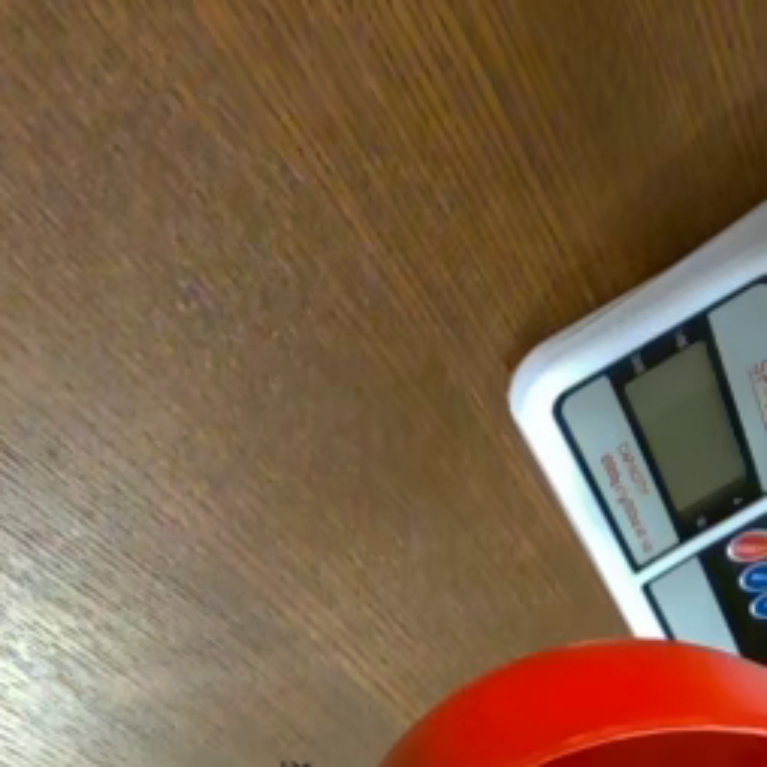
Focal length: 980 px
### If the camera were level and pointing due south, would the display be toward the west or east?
West

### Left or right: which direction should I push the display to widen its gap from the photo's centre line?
Right

